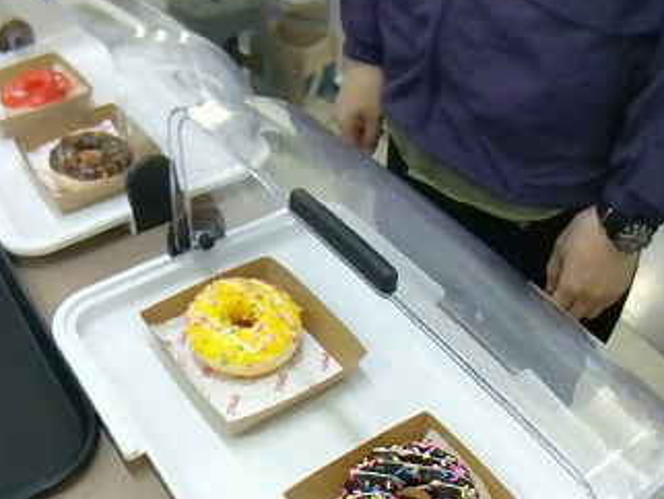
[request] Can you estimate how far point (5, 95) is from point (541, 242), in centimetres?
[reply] 66.7 cm
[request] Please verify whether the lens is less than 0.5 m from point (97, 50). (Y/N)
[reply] N
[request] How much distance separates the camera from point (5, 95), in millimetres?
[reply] 867 mm
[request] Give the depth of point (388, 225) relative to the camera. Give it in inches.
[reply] 19.0 in
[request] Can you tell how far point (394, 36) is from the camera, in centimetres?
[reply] 75.8 cm
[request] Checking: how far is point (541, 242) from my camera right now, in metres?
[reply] 0.813 m
